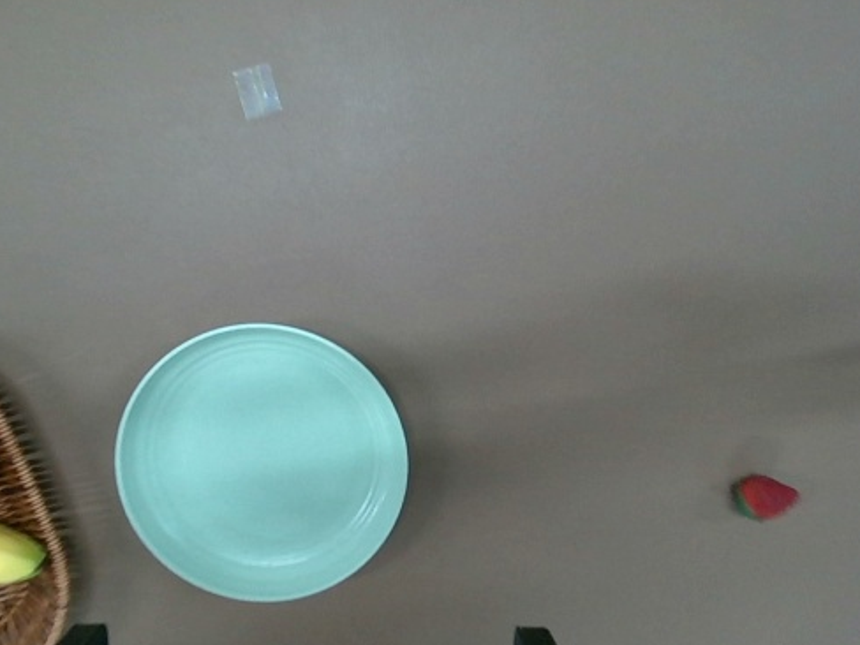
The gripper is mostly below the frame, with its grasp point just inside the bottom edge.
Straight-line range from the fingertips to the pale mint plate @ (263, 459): 0.324 metres.
